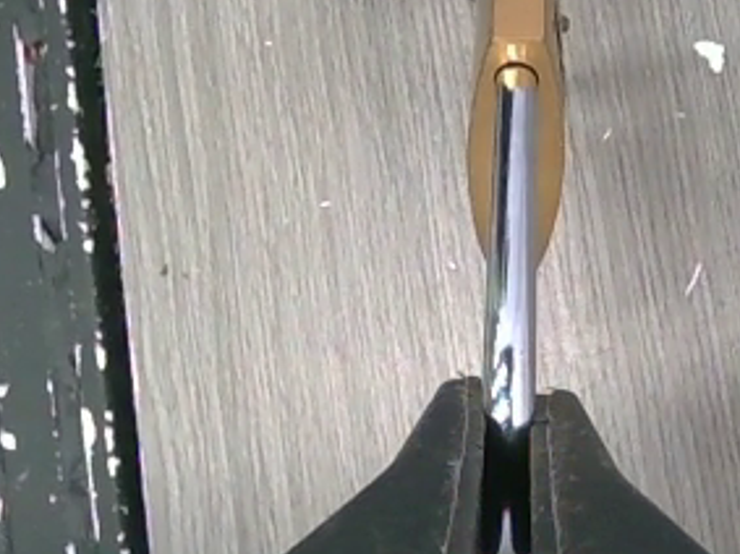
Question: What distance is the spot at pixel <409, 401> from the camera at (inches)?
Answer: ~12.0 in

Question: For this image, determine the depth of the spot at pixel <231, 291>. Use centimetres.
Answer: ~32.6 cm

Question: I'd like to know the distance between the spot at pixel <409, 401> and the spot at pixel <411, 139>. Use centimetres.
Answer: ~7.8 cm

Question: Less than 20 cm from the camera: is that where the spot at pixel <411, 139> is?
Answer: No

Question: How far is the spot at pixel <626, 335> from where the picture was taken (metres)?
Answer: ~0.285 m

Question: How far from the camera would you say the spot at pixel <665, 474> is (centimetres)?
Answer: ~27.7 cm

